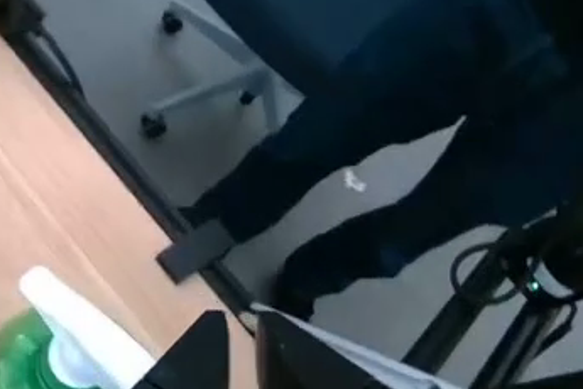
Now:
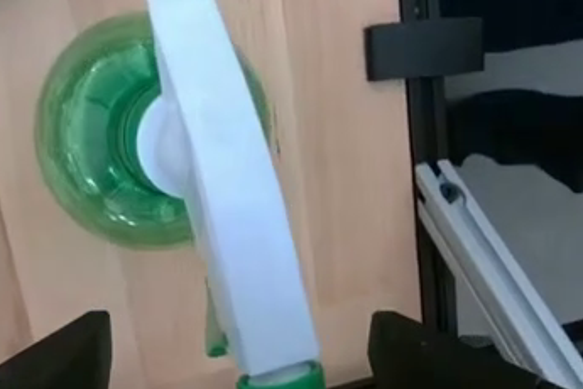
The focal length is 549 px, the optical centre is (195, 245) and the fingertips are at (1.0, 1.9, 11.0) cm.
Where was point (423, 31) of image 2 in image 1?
[191, 241]
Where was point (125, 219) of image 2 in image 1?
out of view
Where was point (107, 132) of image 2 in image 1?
out of view
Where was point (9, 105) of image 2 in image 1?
out of view
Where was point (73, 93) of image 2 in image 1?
out of view
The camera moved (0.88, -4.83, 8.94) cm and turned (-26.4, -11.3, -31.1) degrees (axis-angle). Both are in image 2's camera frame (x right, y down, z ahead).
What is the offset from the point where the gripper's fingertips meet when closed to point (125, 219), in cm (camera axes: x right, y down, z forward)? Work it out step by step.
Match in image 1: out of view, so can't triangulate
Depth ≈ 19.2 cm
Right of the camera = (x - centre x) · depth / focal length = (125 - 195) · 19.2 / 549 = -2.4 cm
Down from the camera = (y - centre y) · depth / focal length = (219 - 245) · 19.2 / 549 = -0.9 cm
Offset = (right, down, depth) - fingertips = (-2.4, -0.9, 19.2) - (1.0, 1.9, 11.0) = (-3.4, -2.8, 8.2) cm
Would closing now pinch that exact spot? no
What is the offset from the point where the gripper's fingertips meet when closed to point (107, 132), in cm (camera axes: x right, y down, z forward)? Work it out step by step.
Match in image 1: out of view, so can't triangulate
Depth ≈ 17.5 cm
Right of the camera = (x - centre x) · depth / focal length = (107 - 195) · 17.5 / 549 = -2.8 cm
Down from the camera = (y - centre y) · depth / focal length = (132 - 245) · 17.5 / 549 = -3.6 cm
Offset = (right, down, depth) - fingertips = (-2.8, -3.6, 17.5) - (1.0, 1.9, 11.0) = (-3.8, -5.5, 6.5) cm
Would closing now pinch that exact spot? no
